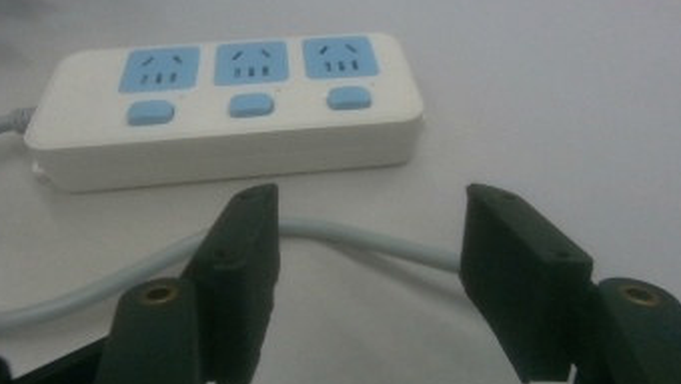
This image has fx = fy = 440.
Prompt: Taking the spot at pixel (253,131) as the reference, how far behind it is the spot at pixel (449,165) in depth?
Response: 3.1 cm

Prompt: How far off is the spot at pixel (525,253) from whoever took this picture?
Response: 7.7 cm

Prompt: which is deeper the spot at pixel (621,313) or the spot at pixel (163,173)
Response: the spot at pixel (163,173)

